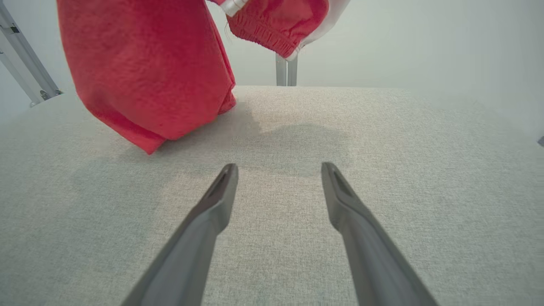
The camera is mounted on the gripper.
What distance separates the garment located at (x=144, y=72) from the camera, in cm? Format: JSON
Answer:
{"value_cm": 21.0}
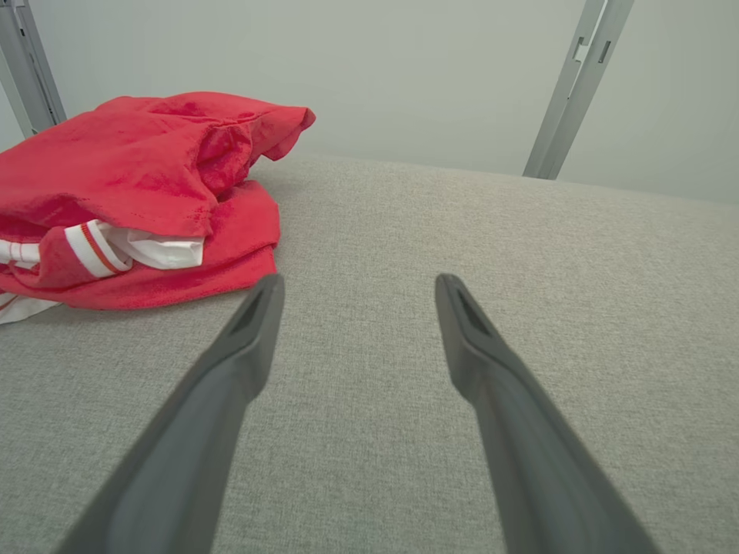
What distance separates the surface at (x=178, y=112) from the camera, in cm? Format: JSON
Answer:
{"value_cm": 27.9}
